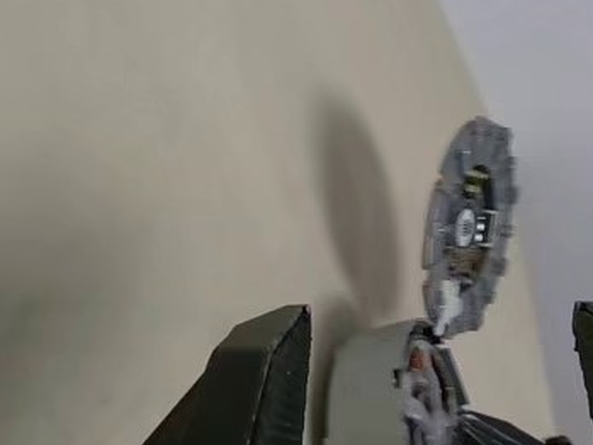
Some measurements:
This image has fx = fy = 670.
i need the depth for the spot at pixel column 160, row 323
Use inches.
~5.2 inches
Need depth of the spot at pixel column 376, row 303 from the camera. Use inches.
~9.6 inches
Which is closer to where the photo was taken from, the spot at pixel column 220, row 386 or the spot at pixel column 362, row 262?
the spot at pixel column 220, row 386
